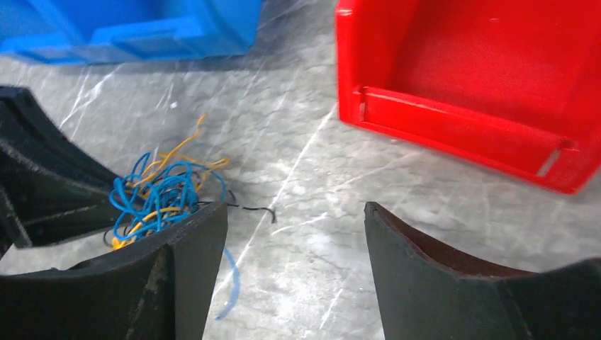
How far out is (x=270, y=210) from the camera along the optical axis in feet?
0.754

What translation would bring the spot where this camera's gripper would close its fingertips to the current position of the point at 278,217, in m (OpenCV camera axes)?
(-0.015, 0.018, 0.077)

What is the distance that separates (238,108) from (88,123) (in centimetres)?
20.0

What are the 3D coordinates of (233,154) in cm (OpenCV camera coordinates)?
(-5.9, -1.1, 25.0)

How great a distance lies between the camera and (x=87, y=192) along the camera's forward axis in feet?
0.707

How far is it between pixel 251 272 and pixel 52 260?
25.7 cm

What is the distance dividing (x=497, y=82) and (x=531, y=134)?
6.0 centimetres

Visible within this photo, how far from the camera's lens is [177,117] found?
0.280 metres

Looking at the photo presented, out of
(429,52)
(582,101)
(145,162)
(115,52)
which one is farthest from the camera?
(145,162)

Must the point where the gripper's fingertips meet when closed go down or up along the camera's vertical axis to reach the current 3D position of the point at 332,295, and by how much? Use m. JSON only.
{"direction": "down", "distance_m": 0.065}

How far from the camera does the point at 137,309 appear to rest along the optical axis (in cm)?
7.1

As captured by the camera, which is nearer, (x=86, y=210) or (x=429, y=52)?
(x=429, y=52)

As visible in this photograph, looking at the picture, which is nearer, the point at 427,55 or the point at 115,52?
the point at 427,55

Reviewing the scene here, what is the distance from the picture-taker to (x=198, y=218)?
0.380 feet

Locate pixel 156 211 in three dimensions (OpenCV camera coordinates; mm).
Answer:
(-101, 29, 207)

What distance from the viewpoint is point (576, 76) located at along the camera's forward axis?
16.3 cm

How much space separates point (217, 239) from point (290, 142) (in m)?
0.114

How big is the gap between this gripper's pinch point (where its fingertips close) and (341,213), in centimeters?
6.7

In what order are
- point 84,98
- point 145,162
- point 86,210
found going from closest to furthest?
point 86,210
point 145,162
point 84,98

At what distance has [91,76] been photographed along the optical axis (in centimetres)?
34.2

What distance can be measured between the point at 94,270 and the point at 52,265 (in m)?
0.360

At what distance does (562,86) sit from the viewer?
0.165 meters

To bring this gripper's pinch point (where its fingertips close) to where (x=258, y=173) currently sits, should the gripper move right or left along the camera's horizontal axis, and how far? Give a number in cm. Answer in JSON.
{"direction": "left", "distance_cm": 3.1}

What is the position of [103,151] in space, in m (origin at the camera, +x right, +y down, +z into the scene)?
(-0.210, -0.017, 0.317)

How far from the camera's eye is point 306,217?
21.8cm

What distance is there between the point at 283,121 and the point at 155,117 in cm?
13.9

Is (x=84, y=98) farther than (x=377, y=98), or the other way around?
(x=84, y=98)
